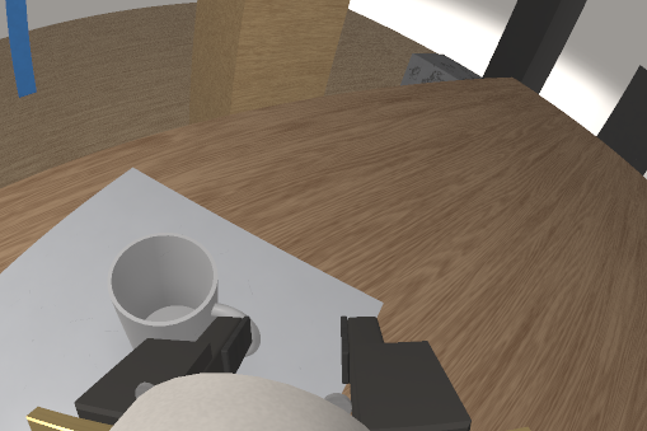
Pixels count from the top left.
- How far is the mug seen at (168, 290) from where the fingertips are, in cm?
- ~21 cm
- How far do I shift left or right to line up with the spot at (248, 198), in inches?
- 4 in to the left
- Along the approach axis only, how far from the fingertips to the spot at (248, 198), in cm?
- ~32 cm
